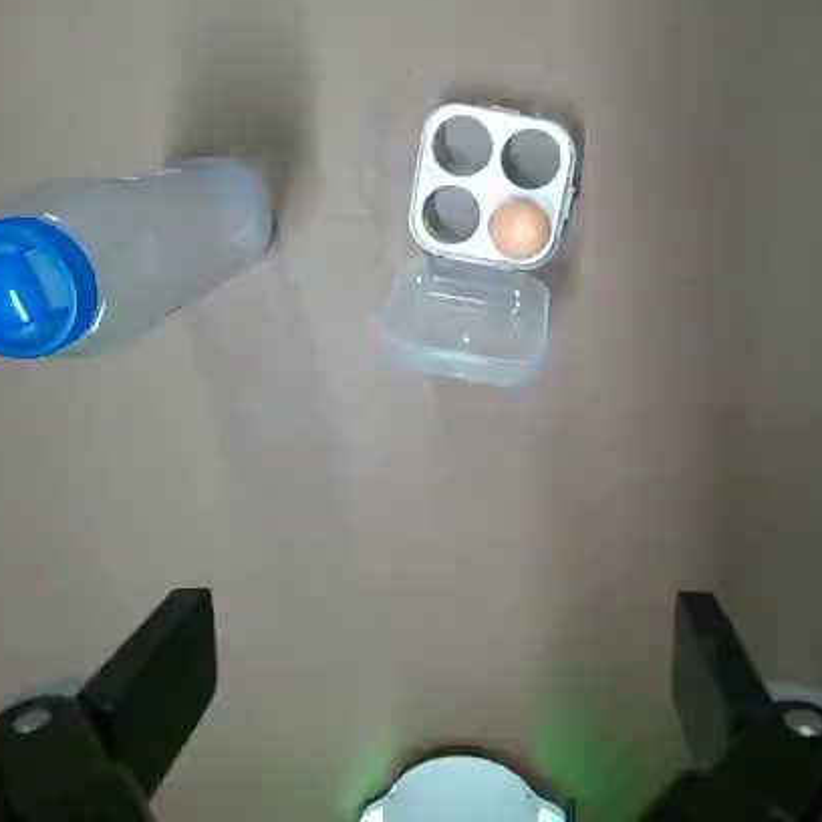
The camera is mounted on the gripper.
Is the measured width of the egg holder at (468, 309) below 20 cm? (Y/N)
Y.
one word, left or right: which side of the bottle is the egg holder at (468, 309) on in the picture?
right
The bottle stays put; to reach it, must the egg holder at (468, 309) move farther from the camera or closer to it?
closer
